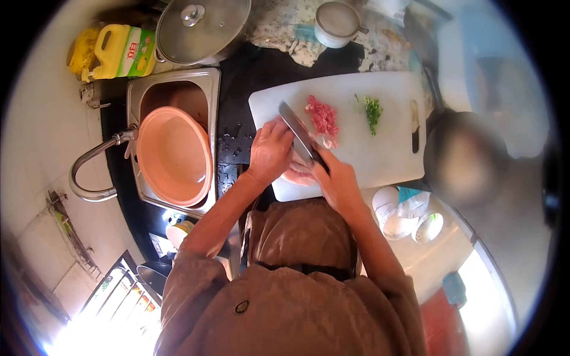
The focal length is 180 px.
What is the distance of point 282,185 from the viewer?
477 mm

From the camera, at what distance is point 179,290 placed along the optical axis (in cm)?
22.1

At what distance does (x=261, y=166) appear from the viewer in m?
0.365

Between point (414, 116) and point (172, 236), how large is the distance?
82.9 cm

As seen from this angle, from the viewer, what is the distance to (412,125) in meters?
0.356

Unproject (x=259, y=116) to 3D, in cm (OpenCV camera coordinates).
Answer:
(-4.3, -15.7, 40.4)

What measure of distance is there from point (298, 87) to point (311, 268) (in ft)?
1.297

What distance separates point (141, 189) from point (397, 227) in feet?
5.307

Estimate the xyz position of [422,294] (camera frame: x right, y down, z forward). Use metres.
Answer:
(2.255, 1.727, 1.757)

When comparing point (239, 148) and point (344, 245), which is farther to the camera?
point (239, 148)

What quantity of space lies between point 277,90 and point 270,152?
15.4cm

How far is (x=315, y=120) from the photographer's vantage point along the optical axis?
38.2 centimetres

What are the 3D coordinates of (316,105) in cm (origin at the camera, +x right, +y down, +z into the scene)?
(8.4, -17.3, 36.6)

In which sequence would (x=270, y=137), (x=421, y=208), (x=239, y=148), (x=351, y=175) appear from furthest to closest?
(x=421, y=208)
(x=239, y=148)
(x=270, y=137)
(x=351, y=175)

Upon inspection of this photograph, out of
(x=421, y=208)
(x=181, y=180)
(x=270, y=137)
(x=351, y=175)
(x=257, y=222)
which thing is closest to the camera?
(x=351, y=175)

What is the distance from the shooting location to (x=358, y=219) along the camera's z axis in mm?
292

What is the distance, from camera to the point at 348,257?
37.0cm

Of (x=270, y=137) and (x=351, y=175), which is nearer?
(x=351, y=175)

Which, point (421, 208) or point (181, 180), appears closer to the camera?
point (181, 180)

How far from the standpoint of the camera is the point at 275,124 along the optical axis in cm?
35.6

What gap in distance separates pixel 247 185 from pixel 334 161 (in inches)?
6.91

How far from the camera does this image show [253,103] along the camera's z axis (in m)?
0.395

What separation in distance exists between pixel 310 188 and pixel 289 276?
0.831 ft
